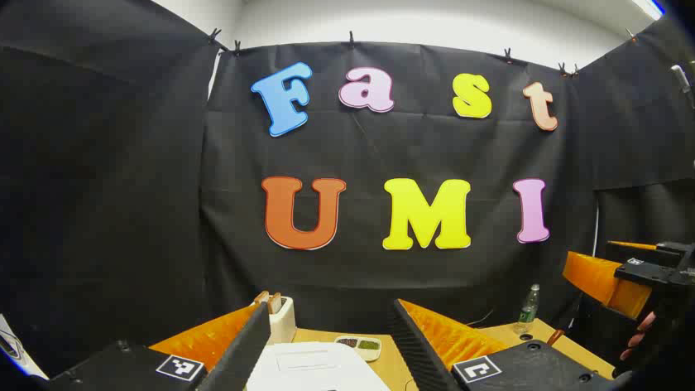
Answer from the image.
By what amount is the spot at pixel (299, 272) deeper than the white chopstick holder at (280, 317), in inches?
Answer: 11.7 inches
So how far away from us is the spot at pixel (323, 167) in this picture, in inches?
Answer: 38.4 inches
depth from camera for the spot at pixel (529, 152)
[inches]
Answer: 33.5 inches
i need the depth for the spot at pixel (516, 205)
[inches]
Answer: 34.0 inches
